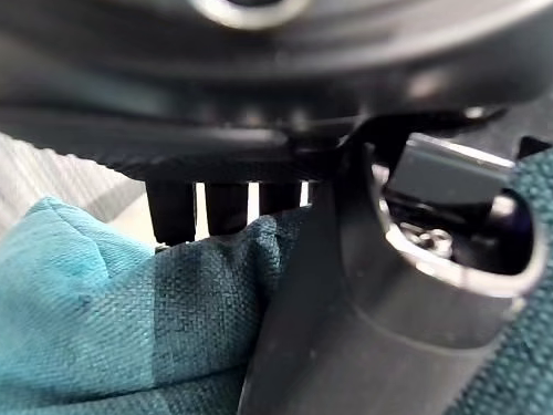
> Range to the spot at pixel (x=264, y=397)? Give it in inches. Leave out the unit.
3.1
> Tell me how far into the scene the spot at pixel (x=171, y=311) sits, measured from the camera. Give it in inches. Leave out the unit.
3.0
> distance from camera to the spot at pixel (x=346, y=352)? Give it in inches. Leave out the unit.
2.6
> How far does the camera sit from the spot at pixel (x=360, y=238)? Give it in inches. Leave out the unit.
2.4
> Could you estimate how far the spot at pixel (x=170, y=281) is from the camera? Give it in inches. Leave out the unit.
3.1
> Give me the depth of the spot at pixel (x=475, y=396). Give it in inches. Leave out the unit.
3.2
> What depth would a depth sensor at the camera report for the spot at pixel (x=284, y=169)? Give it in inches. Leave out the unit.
3.1
